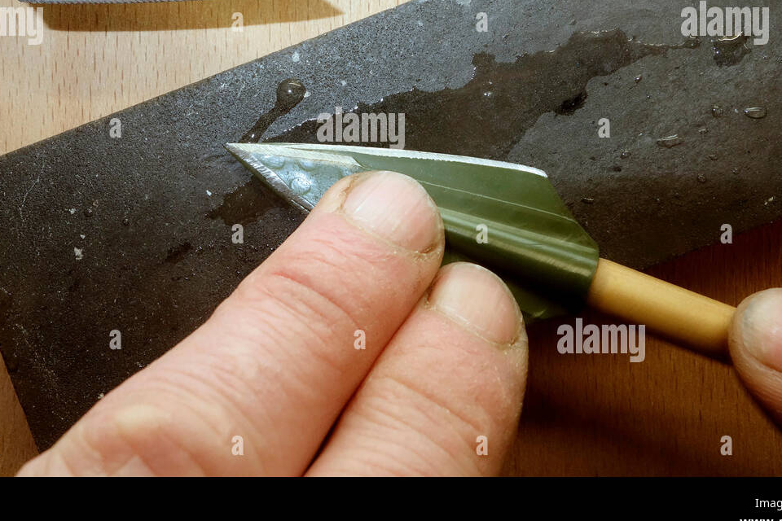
Report the depth value at the arrow at <505, 232>. Round it.
Answer:
About 0.12 metres.
I'd like to know the distance between the arrow at <505, 232> and the wooden arrow shaft at <661, 308>. Round it.
Answer:
Estimated: 0.02 metres.
Give me the direct distance from pixel <68, 209> to pixel <747, 352>. Round it.
Answer:
That's roughly 0.10 metres.
Find the depth of the wooden arrow shaft at <661, 308>. Round it.
Answer:
It's roughly 0.11 metres from the lens.
Pixel <68, 209> is how far from the camera? Round it.
Answer:
Pixel <68, 209> sits about 0.13 metres away.
How far off is pixel <390, 186> from whoever took this picture? Round it.
Answer:
0.11 metres.
